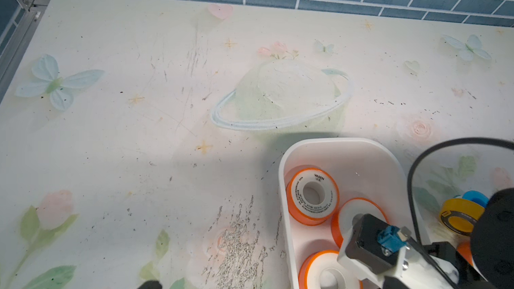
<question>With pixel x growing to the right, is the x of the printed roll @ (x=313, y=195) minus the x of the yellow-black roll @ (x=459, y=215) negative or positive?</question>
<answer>Negative</answer>
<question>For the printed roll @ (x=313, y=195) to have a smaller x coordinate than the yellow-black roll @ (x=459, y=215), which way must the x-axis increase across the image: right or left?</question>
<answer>Right</answer>
